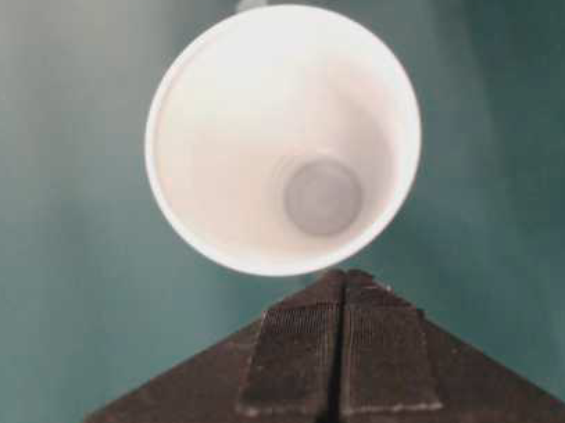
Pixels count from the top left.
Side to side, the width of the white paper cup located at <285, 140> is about 3.1 in.
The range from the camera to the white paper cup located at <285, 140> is 12.4 in.
